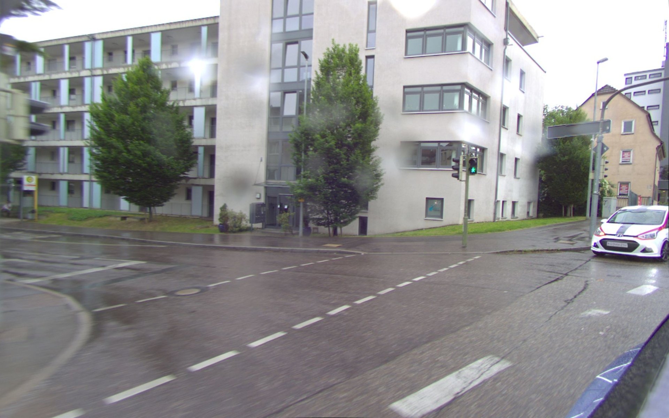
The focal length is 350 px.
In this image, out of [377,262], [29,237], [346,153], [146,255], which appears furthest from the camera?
[29,237]

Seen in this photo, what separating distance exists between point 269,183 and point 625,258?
17265 mm

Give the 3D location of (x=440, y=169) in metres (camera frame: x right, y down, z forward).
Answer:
(5.80, -1.78, 18.19)

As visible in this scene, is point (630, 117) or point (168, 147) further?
point (630, 117)

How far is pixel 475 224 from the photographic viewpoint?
1687 cm

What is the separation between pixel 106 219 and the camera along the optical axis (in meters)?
24.6

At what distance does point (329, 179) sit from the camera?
50.8 feet

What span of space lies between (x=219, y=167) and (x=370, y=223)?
1054 cm

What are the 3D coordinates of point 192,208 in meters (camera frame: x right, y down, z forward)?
(-10.61, 0.27, 26.66)

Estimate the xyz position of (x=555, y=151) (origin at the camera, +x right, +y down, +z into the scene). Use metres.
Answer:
(15.81, -3.61, 24.29)

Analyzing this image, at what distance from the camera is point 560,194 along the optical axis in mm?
25336

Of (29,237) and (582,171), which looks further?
(582,171)

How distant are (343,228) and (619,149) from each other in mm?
31136

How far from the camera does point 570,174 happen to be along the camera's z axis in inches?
960

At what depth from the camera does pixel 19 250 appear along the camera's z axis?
13684mm

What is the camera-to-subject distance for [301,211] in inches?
630

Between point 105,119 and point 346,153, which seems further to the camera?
point 105,119

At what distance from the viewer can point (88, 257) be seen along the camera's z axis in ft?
37.8

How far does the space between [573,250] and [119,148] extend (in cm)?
2226

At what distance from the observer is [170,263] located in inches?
398

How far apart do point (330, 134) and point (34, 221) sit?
23623 mm

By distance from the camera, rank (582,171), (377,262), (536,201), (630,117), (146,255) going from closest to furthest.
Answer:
1. (377,262)
2. (146,255)
3. (582,171)
4. (536,201)
5. (630,117)

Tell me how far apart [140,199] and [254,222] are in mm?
8093
